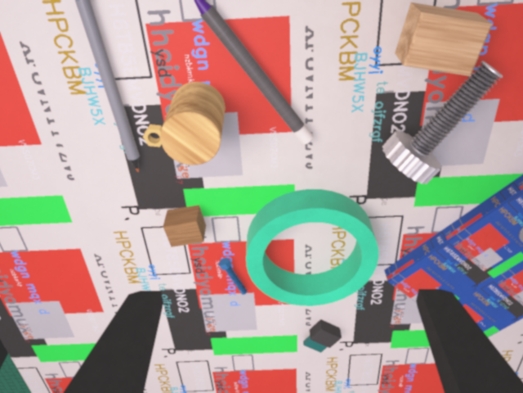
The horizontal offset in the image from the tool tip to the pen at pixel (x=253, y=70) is 0.6 inches left.
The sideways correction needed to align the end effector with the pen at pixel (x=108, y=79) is 4.1 inches left.
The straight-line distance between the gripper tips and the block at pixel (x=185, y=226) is 9.3 inches.
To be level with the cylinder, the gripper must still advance 6.3 inches.
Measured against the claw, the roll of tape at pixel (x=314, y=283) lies right.
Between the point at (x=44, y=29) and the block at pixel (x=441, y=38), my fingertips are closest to the block at pixel (x=441, y=38).
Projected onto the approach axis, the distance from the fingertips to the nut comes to 8.0 inches.
